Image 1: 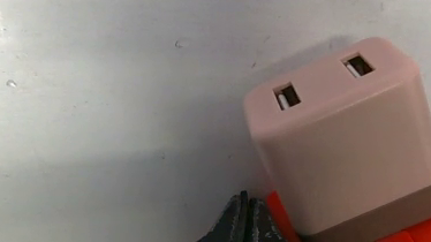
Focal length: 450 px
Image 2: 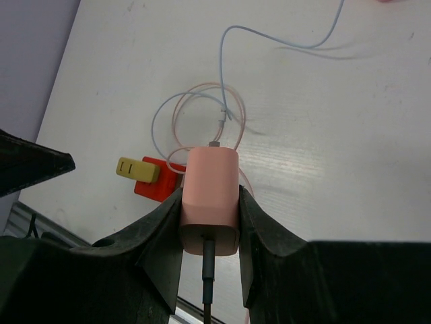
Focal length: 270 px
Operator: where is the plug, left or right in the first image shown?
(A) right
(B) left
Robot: (A)
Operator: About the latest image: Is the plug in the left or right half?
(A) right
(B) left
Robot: (B)
